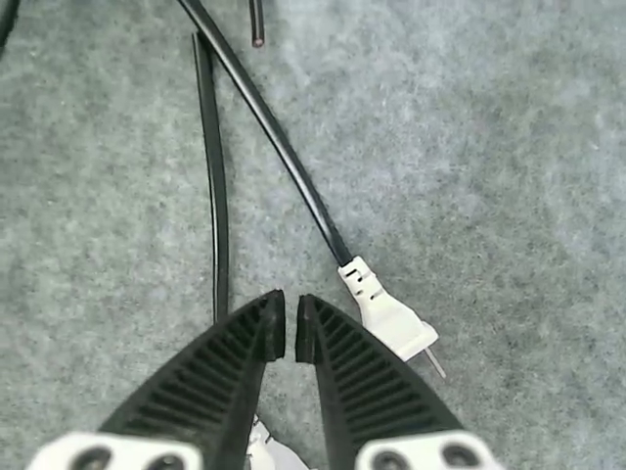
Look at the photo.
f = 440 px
Looking at this photo, what's the depth of pixel column 355, row 55 in cm? -> Approx. 15.3 centimeters
What's the depth of pixel column 373, row 451 in this frame in cm? -> Approx. 7.6 centimeters
Let me know the depth of the white two-prong plug near column 386, row 313. (Unit: cm) -> Approx. 15.5 centimeters
